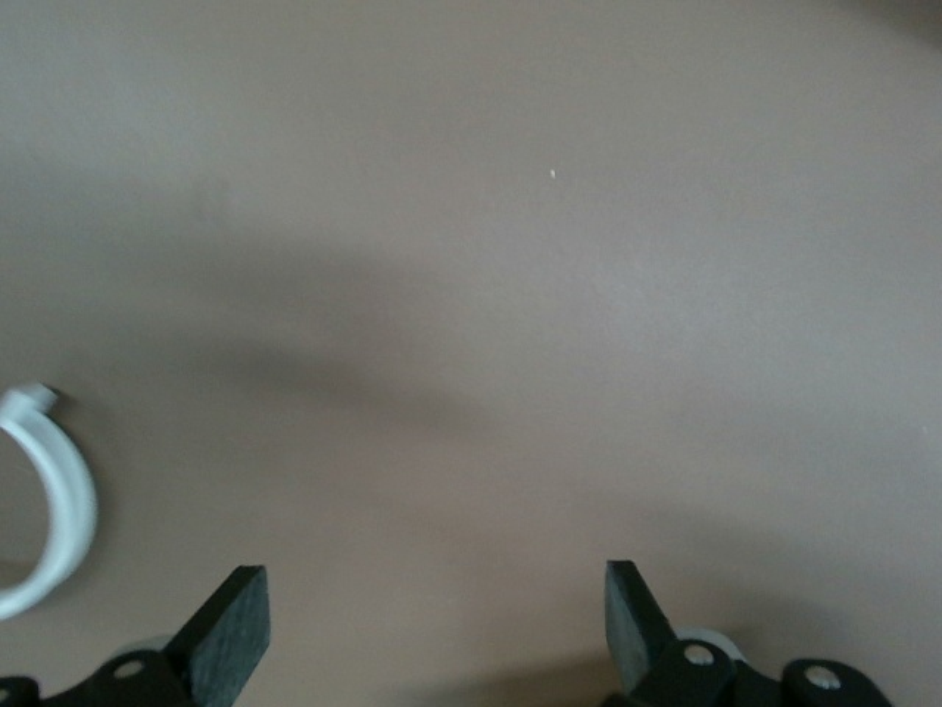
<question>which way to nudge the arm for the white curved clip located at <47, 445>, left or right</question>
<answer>Left, judging by the image.</answer>
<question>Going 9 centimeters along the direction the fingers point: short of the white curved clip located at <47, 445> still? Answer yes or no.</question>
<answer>Yes.</answer>
